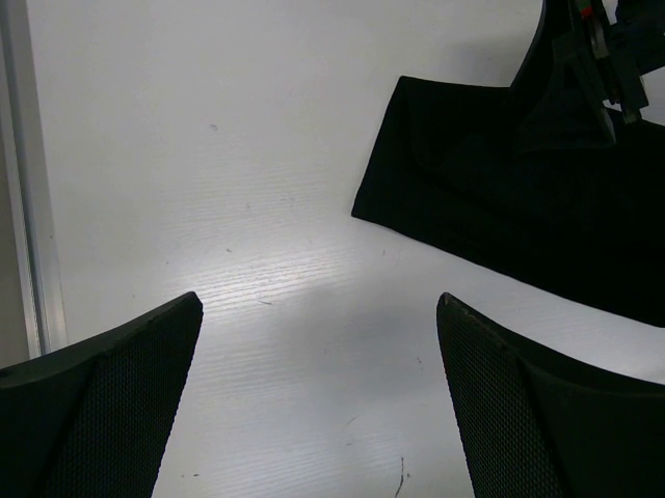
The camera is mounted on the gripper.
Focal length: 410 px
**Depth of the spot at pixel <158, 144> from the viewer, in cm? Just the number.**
37.2

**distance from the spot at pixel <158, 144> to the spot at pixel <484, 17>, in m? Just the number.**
0.339

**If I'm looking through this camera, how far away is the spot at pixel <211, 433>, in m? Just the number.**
0.350

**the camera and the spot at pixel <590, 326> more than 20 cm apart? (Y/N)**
Y.

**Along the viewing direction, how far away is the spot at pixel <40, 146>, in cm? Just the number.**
36.7

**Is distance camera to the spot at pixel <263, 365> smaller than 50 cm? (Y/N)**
Y.

